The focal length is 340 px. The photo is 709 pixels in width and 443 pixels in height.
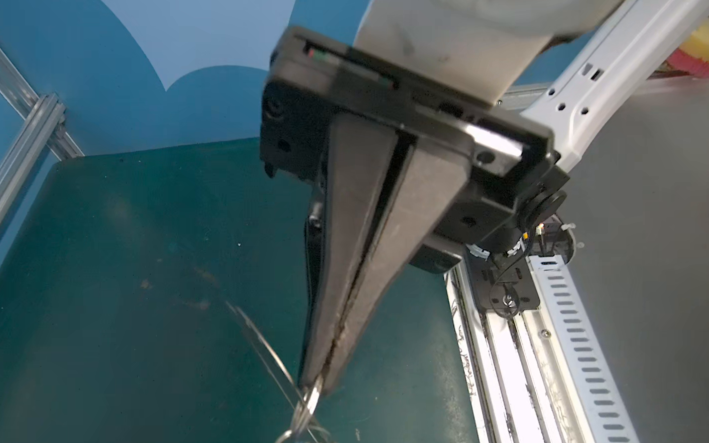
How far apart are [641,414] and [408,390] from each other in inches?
9.32

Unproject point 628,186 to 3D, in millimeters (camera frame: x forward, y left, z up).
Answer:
(579, -394, 41)

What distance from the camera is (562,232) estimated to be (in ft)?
1.71

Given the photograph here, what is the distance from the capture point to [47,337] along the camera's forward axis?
0.40m

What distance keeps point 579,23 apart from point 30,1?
71.8 cm

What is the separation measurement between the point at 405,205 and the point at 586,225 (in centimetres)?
52.0

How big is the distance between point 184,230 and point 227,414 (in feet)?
0.95

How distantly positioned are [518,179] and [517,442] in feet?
1.12

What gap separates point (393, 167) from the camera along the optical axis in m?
0.12

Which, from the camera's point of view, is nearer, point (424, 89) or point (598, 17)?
point (598, 17)

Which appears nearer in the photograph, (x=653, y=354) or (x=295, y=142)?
(x=295, y=142)

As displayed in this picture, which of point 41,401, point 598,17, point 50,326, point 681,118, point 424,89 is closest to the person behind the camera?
point 598,17

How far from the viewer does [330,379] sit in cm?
9.8

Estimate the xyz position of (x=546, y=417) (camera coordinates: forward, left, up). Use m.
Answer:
(0.374, -0.204, -0.199)

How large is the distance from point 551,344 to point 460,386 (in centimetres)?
12.1

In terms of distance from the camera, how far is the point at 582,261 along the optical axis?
49.6 cm

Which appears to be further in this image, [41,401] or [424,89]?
[41,401]

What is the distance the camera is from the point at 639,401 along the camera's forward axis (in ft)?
1.27

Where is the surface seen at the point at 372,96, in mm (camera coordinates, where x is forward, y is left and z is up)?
(114, -4, 36)

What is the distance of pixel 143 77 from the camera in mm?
585

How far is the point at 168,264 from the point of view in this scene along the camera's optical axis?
0.48 meters

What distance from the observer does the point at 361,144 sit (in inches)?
4.33

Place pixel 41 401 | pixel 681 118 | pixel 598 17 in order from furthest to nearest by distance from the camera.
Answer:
pixel 681 118, pixel 41 401, pixel 598 17
